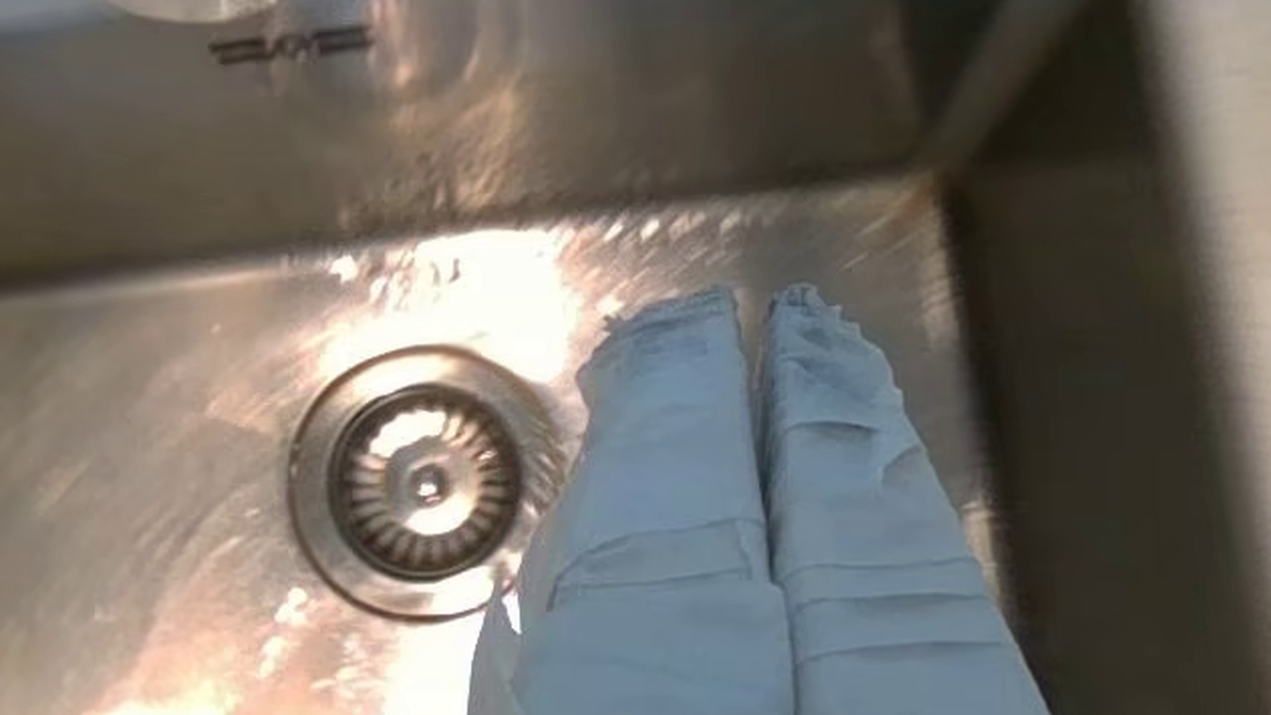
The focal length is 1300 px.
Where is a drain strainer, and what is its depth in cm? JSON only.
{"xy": [426, 440], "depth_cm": 54.9}
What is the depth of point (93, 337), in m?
0.55
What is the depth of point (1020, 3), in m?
0.40
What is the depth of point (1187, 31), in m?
0.34
